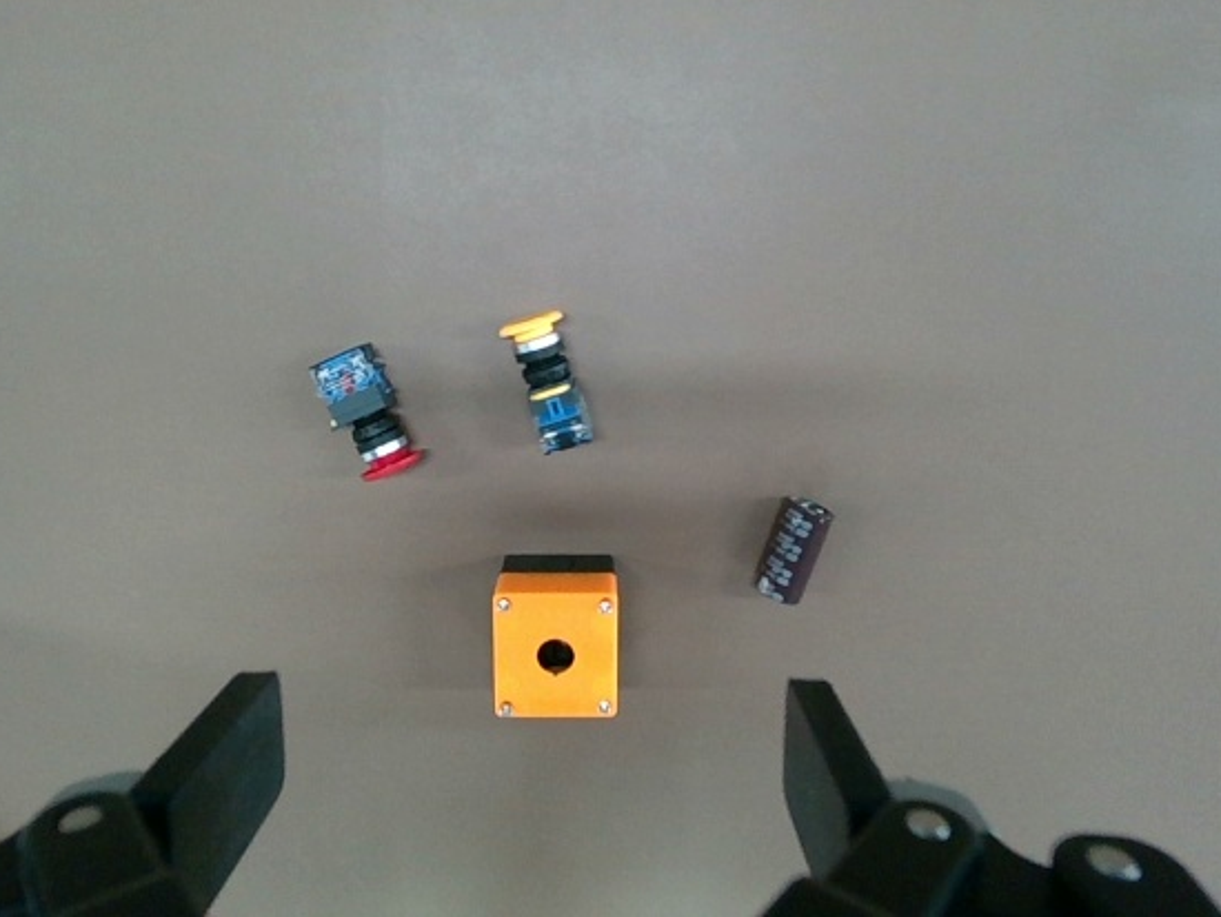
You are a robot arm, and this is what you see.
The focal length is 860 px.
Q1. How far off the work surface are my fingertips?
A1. about 37.7 cm

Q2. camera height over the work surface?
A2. about 52.7 cm

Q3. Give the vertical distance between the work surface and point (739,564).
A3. about 0.0 cm

